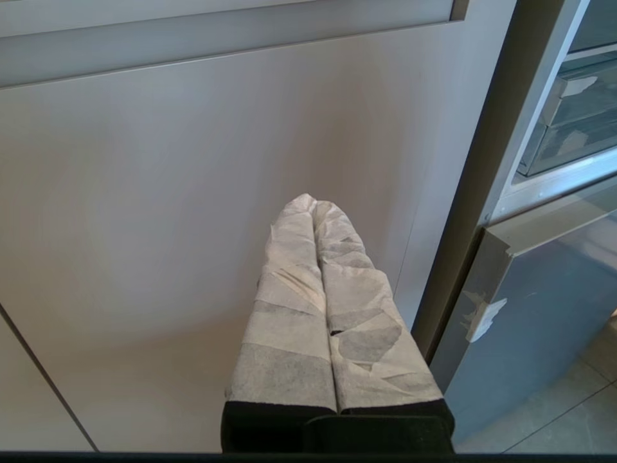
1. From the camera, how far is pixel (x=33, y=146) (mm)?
278 mm
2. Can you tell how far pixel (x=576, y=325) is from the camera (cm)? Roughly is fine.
100 cm
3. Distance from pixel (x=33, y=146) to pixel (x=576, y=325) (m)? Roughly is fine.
1.11 m
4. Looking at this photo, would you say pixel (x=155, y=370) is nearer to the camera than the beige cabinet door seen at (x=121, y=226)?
no
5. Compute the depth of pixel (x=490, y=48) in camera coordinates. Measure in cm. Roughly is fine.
46 cm
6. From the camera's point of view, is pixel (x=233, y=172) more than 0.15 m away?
yes
